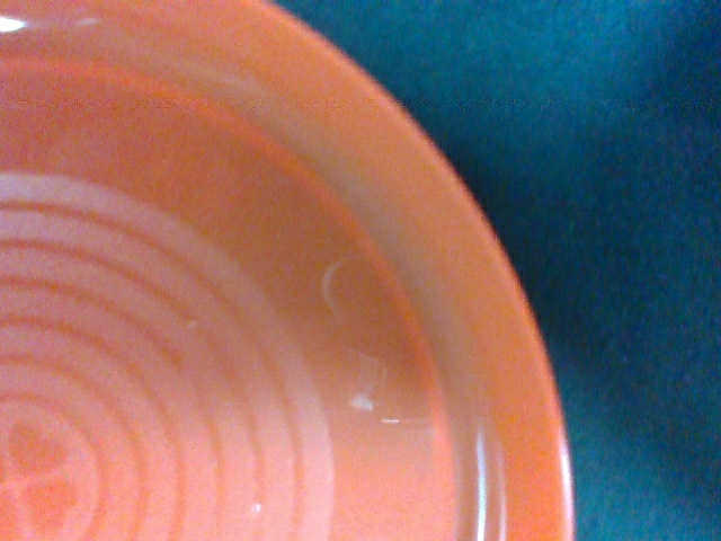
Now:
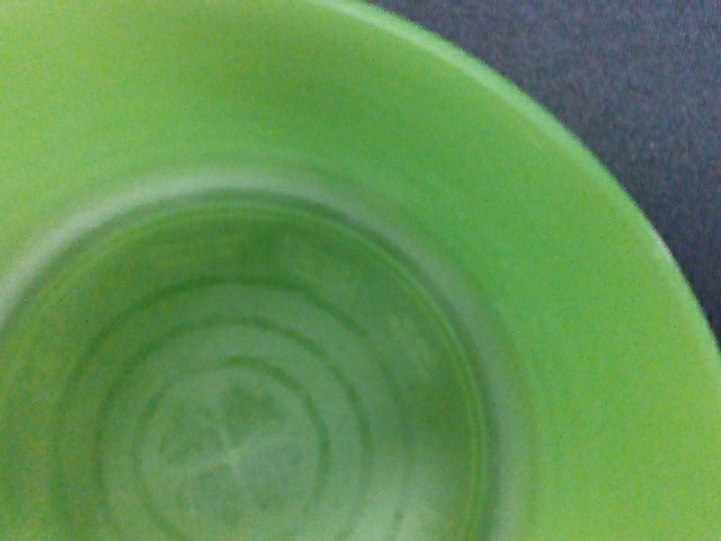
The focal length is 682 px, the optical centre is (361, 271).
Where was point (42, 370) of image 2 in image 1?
out of view
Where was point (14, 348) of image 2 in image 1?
out of view
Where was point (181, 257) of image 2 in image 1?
out of view
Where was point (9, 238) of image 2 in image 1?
out of view
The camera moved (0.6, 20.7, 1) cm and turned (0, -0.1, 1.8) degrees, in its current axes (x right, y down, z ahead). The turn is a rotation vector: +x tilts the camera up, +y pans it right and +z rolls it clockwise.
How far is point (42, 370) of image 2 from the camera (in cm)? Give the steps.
Match in image 1: out of view, so can't triangulate
Depth ≈ 11.1 cm
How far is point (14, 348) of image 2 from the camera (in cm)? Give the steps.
Match in image 1: out of view, so can't triangulate
Depth ≈ 11.1 cm
